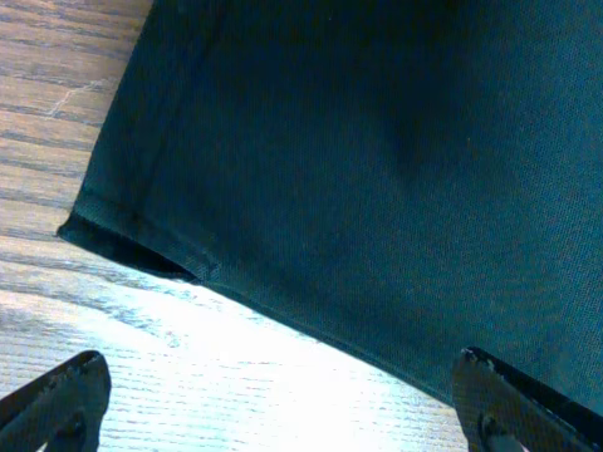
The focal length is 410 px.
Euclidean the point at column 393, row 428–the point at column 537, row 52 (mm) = 145
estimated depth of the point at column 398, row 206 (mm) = 140
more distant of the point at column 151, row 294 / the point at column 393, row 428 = point at column 393, row 428
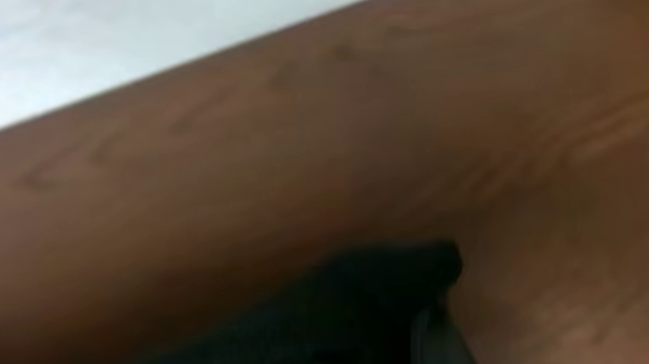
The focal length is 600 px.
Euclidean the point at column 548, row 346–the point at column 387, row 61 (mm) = 396
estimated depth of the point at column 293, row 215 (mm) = 690
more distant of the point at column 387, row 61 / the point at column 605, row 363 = point at column 387, row 61
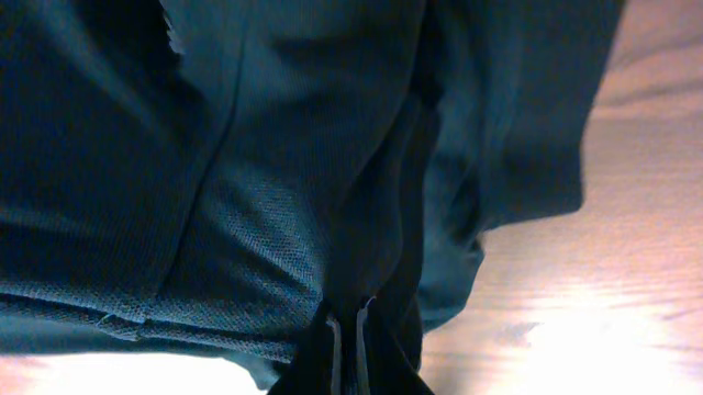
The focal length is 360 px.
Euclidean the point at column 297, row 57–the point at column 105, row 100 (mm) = 91
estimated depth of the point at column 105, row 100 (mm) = 161
